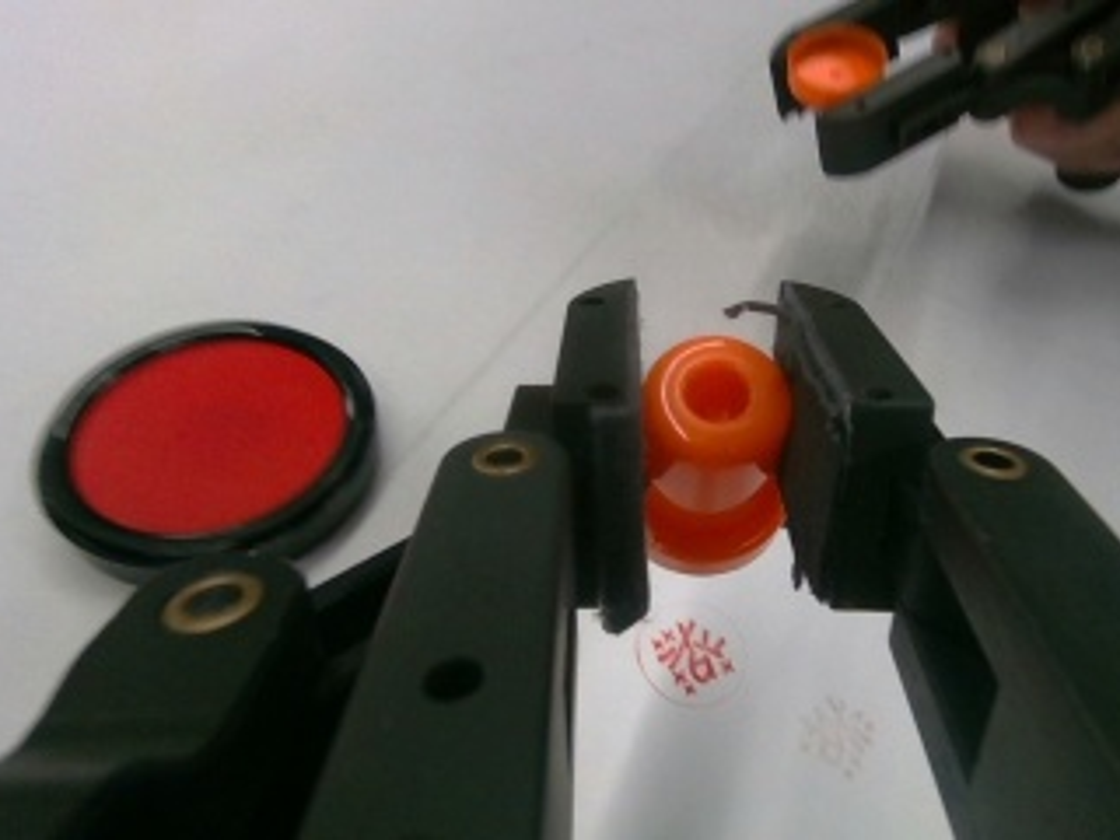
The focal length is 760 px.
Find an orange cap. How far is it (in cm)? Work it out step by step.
Pixel: (838, 54)
Endpoints: (789, 66), (883, 66)
Span in pixels = 883 - 789 = 94 px
True span ≈ 2.6 cm
Distance from the camera = focal length * true span / span in pixels = 760 * 2.6 / 94 = 21.0 cm
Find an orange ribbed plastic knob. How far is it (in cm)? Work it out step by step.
Pixel: (719, 407)
Endpoints: (717, 337), (717, 568)
Span in pixels = 568 - 337 = 231 px
True span ≈ 3.1 cm
Distance from the camera = focal length * true span / span in pixels = 760 * 3.1 / 231 = 10.2 cm
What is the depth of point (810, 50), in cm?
21.2
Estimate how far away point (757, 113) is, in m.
0.32
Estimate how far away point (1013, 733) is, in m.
0.06
